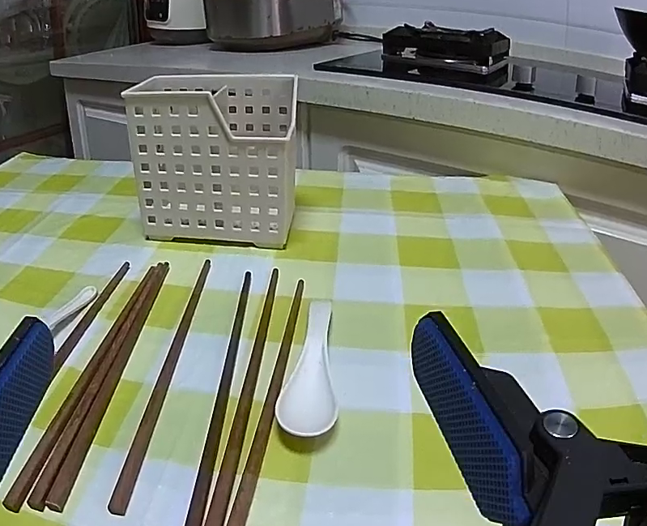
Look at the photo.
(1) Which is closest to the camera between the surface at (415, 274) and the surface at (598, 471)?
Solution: The surface at (598, 471).
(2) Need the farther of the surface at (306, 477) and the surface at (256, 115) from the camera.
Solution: The surface at (256, 115).
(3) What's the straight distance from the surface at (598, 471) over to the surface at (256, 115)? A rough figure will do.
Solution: 454 millimetres.
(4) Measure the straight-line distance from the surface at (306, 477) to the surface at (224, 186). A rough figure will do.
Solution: 270 millimetres.
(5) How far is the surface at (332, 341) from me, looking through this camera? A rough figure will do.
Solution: 357 millimetres.
